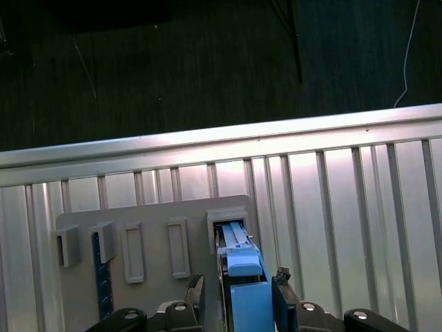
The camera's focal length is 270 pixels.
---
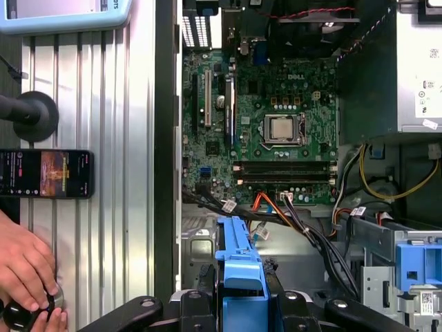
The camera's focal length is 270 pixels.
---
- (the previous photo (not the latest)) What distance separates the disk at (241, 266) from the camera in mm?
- 137 millimeters
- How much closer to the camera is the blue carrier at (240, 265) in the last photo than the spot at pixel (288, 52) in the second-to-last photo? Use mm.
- 1002 millimeters
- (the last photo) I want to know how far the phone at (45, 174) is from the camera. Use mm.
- 437 millimeters
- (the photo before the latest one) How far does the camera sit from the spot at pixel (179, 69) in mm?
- 1125 millimeters
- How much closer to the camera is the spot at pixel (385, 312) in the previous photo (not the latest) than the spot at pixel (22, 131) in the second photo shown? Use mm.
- 153 millimeters
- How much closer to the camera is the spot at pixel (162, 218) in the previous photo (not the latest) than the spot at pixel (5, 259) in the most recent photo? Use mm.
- 114 millimeters
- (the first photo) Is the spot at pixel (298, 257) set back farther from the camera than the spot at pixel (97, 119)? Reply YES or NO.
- NO
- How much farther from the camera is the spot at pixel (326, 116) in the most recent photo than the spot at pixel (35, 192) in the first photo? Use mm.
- 143 millimeters
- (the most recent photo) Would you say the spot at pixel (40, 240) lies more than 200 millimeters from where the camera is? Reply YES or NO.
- YES
